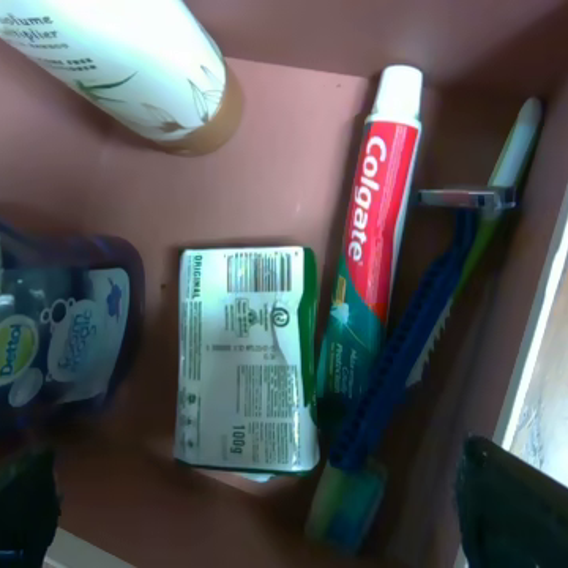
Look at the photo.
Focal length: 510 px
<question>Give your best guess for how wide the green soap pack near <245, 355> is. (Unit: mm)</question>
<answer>53 millimetres</answer>
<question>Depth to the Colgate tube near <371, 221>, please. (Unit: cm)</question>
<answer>19.5 centimetres</answer>
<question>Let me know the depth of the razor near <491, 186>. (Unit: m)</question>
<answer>0.191 metres</answer>
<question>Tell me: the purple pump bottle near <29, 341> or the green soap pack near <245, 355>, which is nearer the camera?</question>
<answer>the purple pump bottle</answer>
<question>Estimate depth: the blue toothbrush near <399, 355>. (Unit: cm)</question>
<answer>18.9 centimetres</answer>
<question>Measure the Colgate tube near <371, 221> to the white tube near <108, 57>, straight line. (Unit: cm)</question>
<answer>10.8 centimetres</answer>
